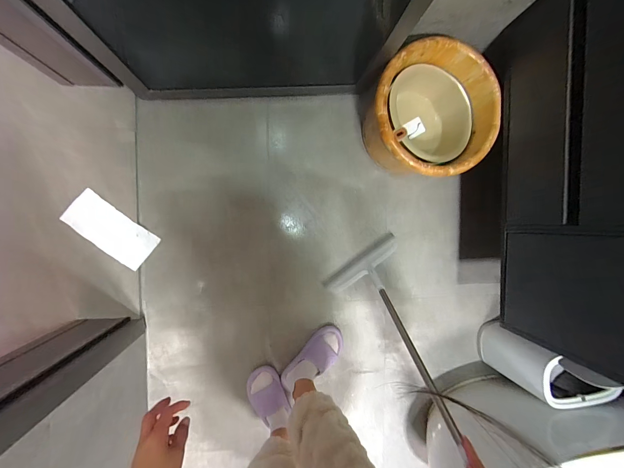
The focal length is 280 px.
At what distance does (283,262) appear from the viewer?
38.07 inches

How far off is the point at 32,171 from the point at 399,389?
1.42m

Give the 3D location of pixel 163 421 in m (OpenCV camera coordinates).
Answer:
(-0.216, 0.272, 0.408)

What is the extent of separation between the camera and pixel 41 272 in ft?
2.79

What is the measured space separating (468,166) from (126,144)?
1.02 meters

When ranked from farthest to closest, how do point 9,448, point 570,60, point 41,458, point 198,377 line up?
point 198,377
point 570,60
point 41,458
point 9,448

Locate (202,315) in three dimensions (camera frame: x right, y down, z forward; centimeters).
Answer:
(-37.6, 27.9, 96.0)

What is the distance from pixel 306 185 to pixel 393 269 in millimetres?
452

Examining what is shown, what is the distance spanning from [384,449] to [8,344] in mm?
1326

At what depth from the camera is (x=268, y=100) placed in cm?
91.9

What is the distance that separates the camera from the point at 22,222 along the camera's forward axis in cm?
83.4

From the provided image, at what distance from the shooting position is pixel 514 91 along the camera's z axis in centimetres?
75.5

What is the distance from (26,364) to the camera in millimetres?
617

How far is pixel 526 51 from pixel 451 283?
2.452 ft

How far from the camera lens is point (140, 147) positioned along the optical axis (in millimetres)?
882

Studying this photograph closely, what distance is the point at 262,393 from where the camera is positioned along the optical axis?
949mm

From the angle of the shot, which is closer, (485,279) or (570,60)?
(570,60)

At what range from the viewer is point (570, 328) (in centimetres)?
62.0

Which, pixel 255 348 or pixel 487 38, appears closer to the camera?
pixel 487 38

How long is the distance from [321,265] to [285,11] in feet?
3.10

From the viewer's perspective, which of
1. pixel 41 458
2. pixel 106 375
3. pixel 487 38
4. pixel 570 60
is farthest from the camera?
pixel 487 38

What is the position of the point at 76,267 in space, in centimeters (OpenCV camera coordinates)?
(-71.8, 10.3, 85.4)

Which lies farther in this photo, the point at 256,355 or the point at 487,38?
the point at 256,355
